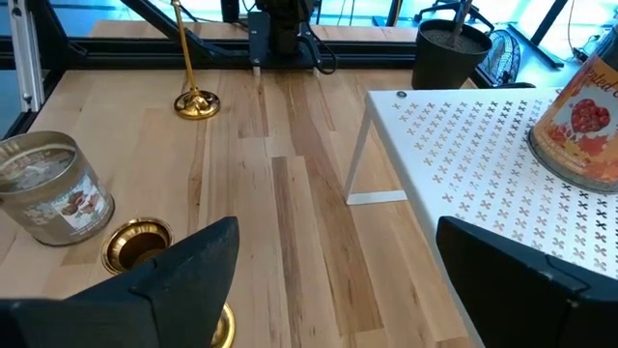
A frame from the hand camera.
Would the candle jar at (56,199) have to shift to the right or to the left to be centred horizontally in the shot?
right

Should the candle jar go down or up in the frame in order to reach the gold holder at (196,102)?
up

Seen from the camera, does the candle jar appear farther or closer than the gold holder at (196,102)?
closer

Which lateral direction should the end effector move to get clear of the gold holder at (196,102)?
right

